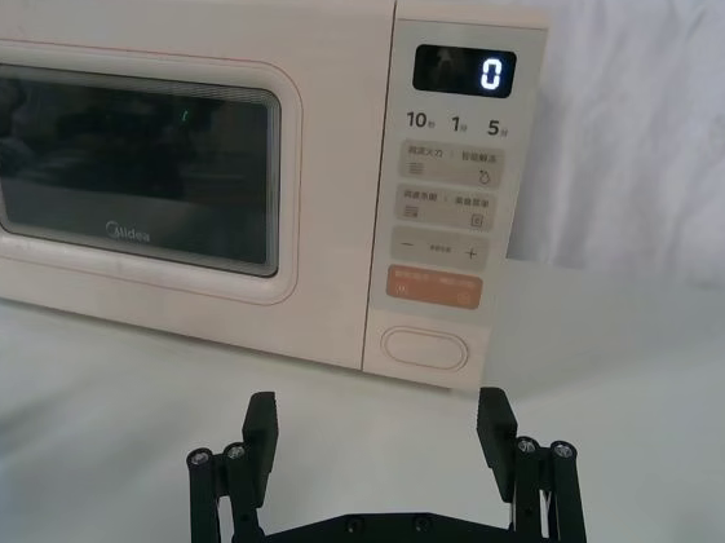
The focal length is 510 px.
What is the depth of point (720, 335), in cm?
46.1
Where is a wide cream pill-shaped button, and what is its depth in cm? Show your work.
Pixel: (425, 347)
Opposite edges: (382, 341), (466, 354)
Apparent size = √((466 - 382)² + (354 - 341)²) = 85 px
Real size ≈ 5.6 cm
Distance from the camera = focal length × real size / apparent size = 510 × 5.6 / 85 = 33.6 cm
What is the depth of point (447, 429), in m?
0.328
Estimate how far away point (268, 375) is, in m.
0.363
